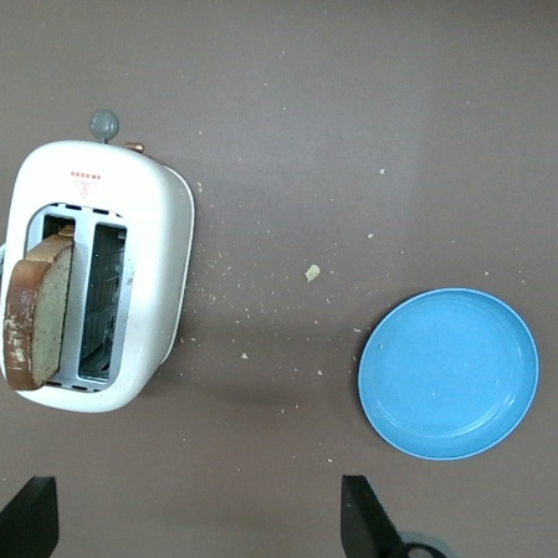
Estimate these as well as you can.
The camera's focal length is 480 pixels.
To be in the horizontal centre of the wrist-camera image, the bread slice would need to be nudged to the right.
The vertical direction in the picture that takes the bread slice to the toaster is up.
To place the bread slice at the toaster, the robot would have to move it horizontally to the right in the image.
